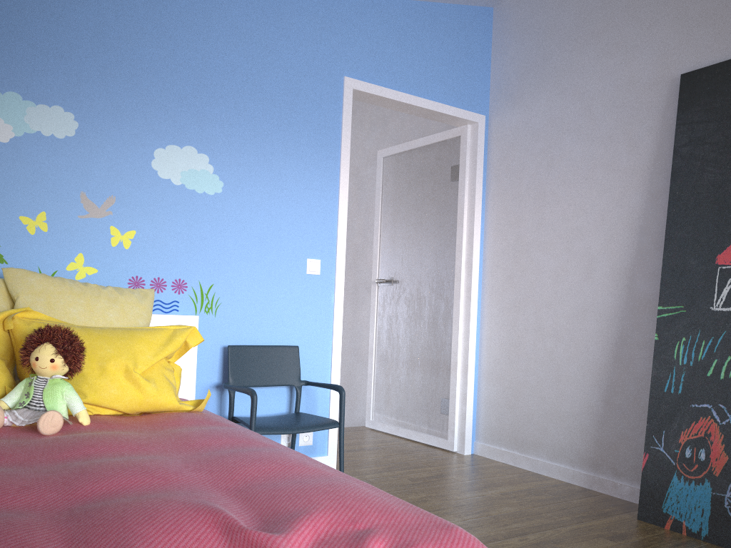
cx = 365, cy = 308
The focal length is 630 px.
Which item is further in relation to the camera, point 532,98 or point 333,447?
point 532,98

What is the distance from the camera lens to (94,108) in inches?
108

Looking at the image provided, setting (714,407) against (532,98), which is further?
(532,98)

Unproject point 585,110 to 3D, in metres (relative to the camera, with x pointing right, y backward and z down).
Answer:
(1.18, -3.38, -1.06)

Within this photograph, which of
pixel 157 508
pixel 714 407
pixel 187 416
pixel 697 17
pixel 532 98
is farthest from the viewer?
pixel 532 98

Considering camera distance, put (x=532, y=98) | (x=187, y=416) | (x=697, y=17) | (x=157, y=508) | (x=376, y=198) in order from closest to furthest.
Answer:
(x=157, y=508)
(x=187, y=416)
(x=697, y=17)
(x=532, y=98)
(x=376, y=198)

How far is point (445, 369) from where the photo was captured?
4070 mm

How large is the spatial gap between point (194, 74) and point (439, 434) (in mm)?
2564

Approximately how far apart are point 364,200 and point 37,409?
3626mm

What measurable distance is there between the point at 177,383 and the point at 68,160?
3.65 ft

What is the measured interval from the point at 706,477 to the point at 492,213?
6.47 ft

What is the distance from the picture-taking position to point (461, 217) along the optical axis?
400cm

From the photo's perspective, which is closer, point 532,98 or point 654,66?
point 654,66

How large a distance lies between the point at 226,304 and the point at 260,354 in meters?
0.30

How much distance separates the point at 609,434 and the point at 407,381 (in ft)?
4.99

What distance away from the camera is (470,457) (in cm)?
386

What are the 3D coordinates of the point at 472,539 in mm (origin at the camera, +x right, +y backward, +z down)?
(212, -1247, 455)

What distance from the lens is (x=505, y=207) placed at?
3841 mm

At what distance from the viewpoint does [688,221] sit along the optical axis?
9.08 ft

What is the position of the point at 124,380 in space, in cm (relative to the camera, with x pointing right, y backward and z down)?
(-81, -213, 24)

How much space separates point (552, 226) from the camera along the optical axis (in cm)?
353

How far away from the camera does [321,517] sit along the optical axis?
3.94 ft

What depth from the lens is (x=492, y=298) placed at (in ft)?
12.8
